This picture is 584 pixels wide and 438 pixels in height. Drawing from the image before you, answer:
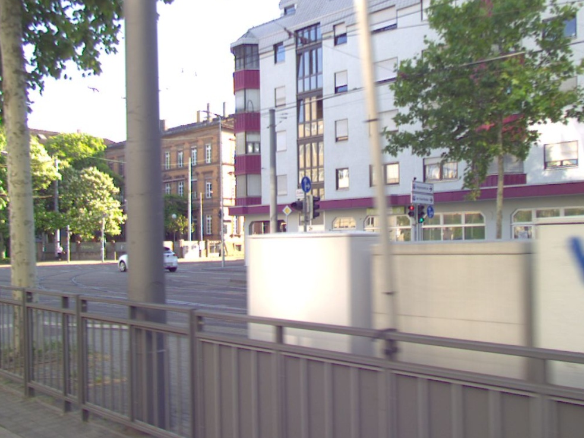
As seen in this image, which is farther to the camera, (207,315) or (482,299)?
(207,315)

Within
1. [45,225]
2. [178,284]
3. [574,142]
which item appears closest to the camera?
[574,142]

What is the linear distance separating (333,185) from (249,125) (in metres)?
7.89

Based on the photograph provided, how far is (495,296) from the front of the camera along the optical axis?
101 inches

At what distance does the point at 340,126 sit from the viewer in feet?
114

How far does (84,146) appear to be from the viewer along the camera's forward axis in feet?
242

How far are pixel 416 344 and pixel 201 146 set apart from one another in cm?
6544

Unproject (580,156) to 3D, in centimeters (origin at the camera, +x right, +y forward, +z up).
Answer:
(1252, 2597, 264)

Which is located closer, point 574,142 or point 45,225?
point 574,142

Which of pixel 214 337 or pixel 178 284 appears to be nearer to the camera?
pixel 214 337

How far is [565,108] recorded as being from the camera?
1551 cm

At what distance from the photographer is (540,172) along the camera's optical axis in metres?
27.1

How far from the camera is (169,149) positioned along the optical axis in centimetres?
7715

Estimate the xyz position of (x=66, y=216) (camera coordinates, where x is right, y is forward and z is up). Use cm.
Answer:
(-2582, 6776, 34)

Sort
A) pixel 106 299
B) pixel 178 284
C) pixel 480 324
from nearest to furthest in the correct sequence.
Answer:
1. pixel 480 324
2. pixel 106 299
3. pixel 178 284

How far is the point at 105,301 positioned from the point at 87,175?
5697cm

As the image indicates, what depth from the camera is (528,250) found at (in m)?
27.5

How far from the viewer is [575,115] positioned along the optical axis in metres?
16.8

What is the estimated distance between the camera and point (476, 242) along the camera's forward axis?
95.7 ft

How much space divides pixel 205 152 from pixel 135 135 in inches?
2725

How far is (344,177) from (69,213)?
36.5 metres

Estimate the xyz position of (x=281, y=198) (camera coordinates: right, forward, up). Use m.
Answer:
(-0.71, 37.91, 1.27)

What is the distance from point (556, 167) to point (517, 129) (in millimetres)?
11279
